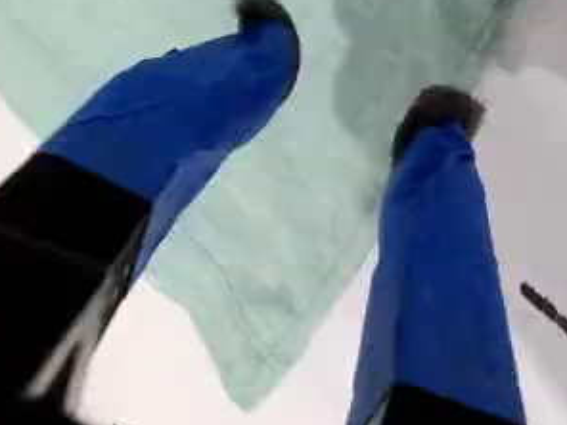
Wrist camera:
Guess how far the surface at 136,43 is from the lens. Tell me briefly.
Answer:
32.6 cm from the camera.
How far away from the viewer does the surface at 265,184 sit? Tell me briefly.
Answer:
Estimated at 29.3 cm.
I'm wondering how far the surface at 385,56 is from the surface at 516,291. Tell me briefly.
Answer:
~6.9 cm
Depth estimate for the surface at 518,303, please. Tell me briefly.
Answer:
About 22.7 cm.
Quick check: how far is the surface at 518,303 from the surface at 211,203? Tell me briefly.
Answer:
Close to 12.4 cm.
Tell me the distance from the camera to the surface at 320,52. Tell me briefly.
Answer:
The surface at 320,52 sits about 25.9 cm away.
